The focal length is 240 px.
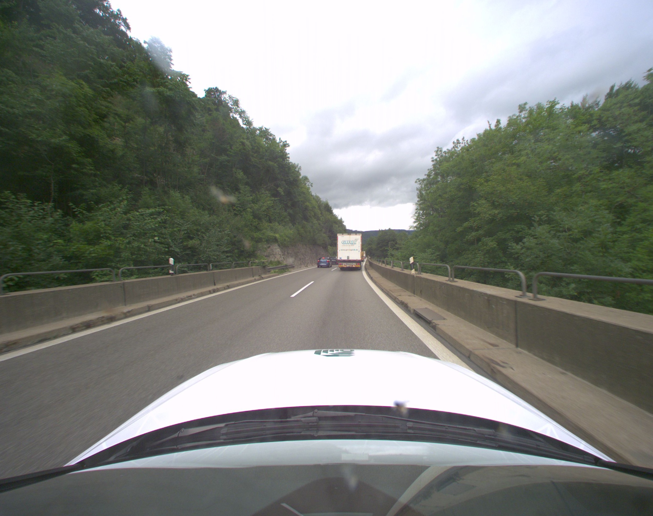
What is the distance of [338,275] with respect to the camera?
20438 millimetres

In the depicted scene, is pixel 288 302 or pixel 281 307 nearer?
pixel 281 307

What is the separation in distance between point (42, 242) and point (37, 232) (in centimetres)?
82

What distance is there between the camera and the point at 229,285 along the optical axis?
1215cm

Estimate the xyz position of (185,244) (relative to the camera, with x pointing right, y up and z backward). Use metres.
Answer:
(-9.10, 0.76, -15.30)

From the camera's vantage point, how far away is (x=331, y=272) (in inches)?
977

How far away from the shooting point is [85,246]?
34.8ft

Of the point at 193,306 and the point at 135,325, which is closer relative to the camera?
the point at 135,325

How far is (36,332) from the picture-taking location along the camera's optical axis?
15.5ft

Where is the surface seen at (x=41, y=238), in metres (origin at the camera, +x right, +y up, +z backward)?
(-10.77, 0.65, -9.09)

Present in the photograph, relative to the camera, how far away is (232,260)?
18.7 meters

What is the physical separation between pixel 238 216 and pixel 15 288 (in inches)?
783

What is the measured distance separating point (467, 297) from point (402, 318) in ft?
5.39

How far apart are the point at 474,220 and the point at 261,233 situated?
67.6ft

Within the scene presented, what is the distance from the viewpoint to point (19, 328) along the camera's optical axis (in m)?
4.75

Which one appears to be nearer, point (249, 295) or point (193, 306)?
point (193, 306)

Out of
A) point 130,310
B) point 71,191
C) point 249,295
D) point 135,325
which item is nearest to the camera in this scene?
point 135,325

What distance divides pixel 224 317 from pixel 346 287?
721cm

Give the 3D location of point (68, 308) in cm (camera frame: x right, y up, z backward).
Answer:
(-605, -119, -564)

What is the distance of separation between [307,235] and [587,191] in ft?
110

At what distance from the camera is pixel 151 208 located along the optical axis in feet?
52.6

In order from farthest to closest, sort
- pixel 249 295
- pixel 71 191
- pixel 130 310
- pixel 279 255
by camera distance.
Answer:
pixel 279 255, pixel 71 191, pixel 249 295, pixel 130 310

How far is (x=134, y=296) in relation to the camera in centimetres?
743
